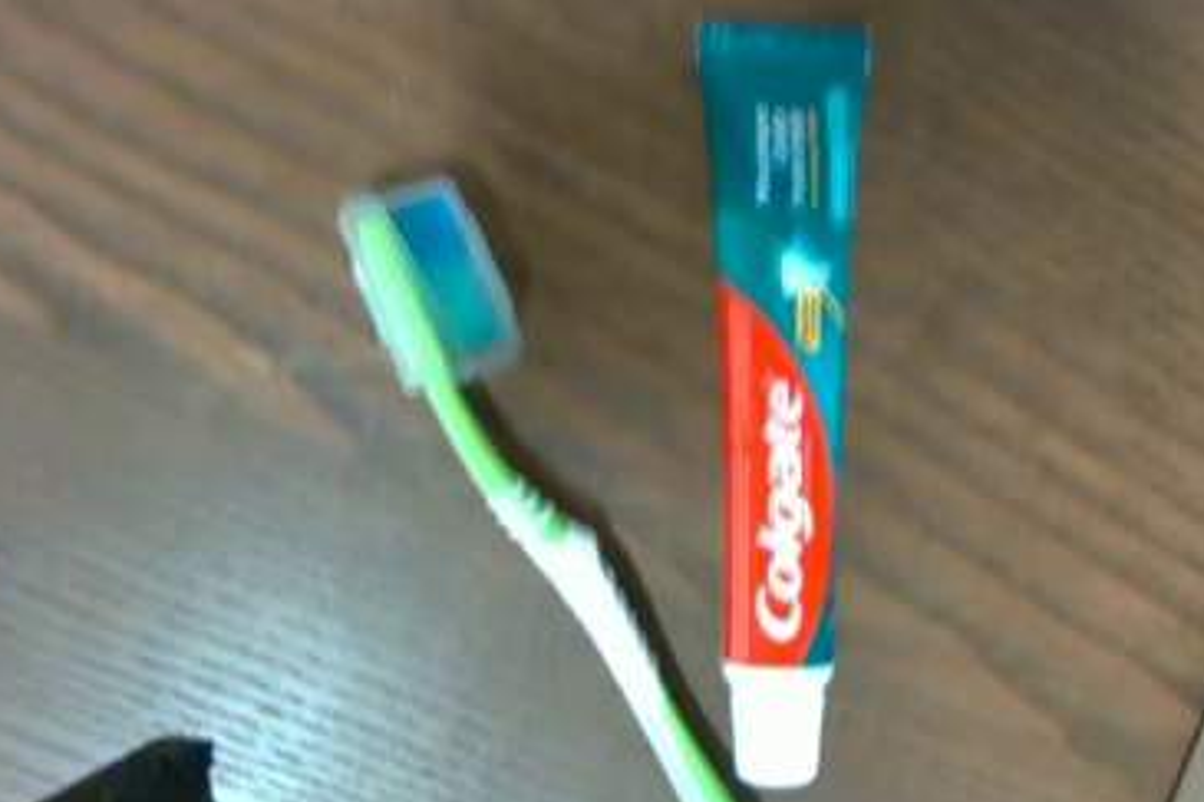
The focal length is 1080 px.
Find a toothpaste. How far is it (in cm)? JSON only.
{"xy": [786, 74], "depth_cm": 20.8}
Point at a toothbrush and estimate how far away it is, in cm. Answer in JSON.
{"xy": [420, 255], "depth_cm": 19.5}
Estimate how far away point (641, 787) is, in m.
0.218
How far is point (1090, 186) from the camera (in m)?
0.228
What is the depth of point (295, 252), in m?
0.203
